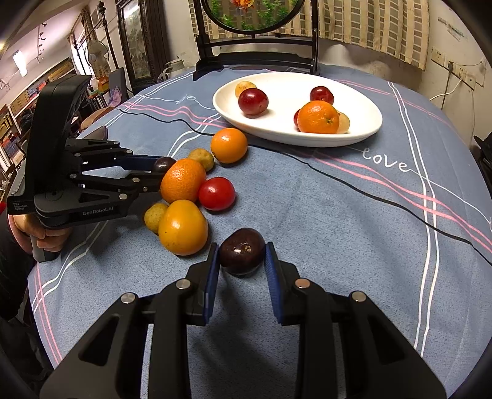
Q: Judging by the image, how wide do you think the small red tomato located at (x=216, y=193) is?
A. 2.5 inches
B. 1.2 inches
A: B. 1.2 inches
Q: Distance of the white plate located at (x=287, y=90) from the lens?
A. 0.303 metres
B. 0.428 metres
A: A. 0.303 metres
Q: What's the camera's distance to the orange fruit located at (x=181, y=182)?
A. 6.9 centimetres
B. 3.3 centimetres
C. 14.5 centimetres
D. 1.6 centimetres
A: C. 14.5 centimetres
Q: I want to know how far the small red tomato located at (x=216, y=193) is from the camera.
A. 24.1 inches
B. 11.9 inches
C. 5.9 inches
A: C. 5.9 inches
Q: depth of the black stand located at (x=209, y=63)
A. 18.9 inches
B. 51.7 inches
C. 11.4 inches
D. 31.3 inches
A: A. 18.9 inches
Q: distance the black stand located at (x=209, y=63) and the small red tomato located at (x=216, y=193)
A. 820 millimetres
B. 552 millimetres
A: B. 552 millimetres
